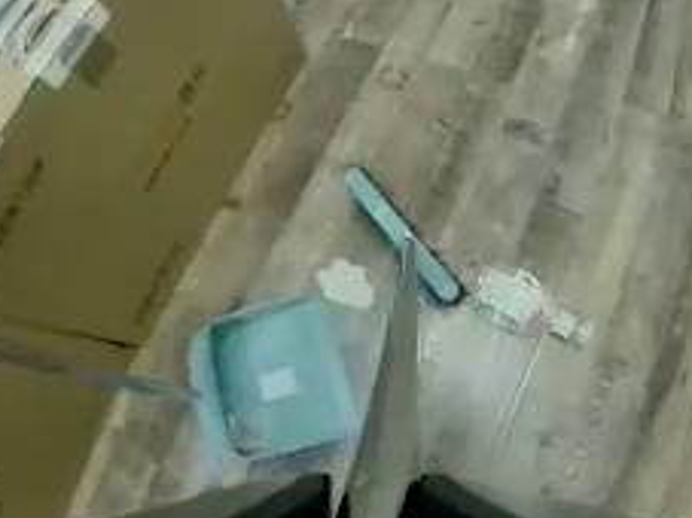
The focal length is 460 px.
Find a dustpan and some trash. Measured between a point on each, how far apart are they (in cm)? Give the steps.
Dustpan: at (275, 385), depth ≈ 72.3 cm
Trash: at (522, 303), depth ≈ 71.0 cm
Offset in the image plane ≈ 42.1 cm
Depth offset = 72.3 - 71.0 = 1.3 cm
Distance = √(offset in the image plane² + depth offset²) = √(42.1² + 1.3²) = 42.1 cm
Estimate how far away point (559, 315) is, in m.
0.696
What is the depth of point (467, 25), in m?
0.892
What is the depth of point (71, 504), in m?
0.704
